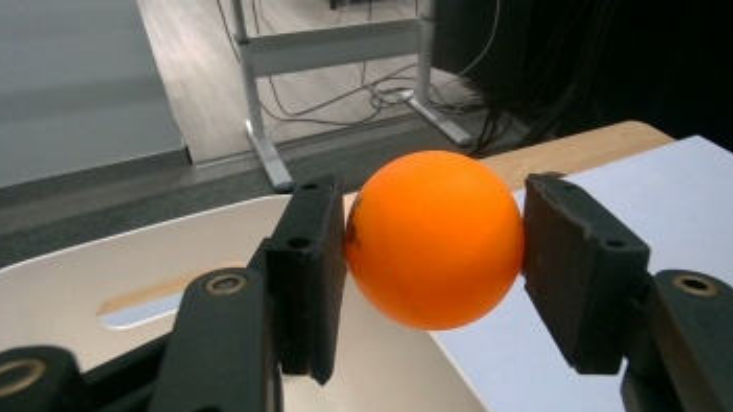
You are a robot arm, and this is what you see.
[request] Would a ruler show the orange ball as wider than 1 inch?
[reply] Yes
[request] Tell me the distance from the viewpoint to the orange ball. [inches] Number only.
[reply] 4.1
